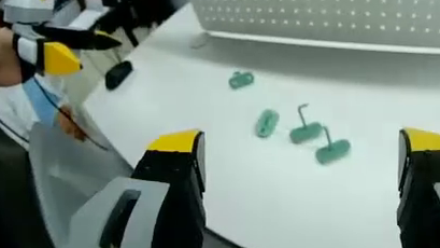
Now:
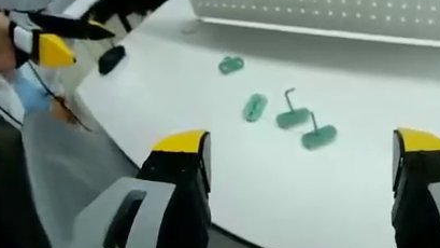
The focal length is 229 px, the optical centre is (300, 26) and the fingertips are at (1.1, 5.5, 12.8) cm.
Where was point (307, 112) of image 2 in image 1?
[319, 126]
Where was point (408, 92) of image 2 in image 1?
[419, 101]
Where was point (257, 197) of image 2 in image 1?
[270, 213]
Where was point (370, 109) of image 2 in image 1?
[383, 121]
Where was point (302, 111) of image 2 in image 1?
[315, 126]
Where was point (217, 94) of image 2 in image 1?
[228, 110]
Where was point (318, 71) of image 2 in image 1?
[330, 85]
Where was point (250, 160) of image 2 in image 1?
[262, 176]
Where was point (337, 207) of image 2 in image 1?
[351, 220]
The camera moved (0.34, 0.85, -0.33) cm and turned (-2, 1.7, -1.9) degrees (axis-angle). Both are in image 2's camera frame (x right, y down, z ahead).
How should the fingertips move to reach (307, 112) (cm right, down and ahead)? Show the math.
Match in image 1: (319, 126)
Lens distortion: small
With the camera's turn undone = (319, 126) rotated by (2, -1.7, 1.9) degrees = (309, 117)
Shift in y = 117 - 112 = 5 px, too small to triangulate
Depth ≈ 29.3 cm
Right of the camera ≈ 0.8 cm
Down from the camera ≈ 11.6 cm
From the fingertips = (right, down, depth) - fingertips = (0.8, 11.6, 29.3) - (1.1, 5.5, 12.8) = (-0.3, 6.1, 16.5) cm
Would closing now pinch that exact spot? no
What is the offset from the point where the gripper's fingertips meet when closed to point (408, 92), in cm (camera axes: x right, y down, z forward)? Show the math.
Match in image 1: (419, 101)
Lens distortion: too large to triangulate
Depth ≈ 29.9 cm
Right of the camera ≈ 15.7 cm
Down from the camera ≈ 9.7 cm
From the fingertips = (right, down, depth) - fingertips = (15.7, 9.7, 29.9) - (1.1, 5.5, 12.8) = (14.6, 4.2, 17.1) cm
Would closing now pinch that exact spot? no
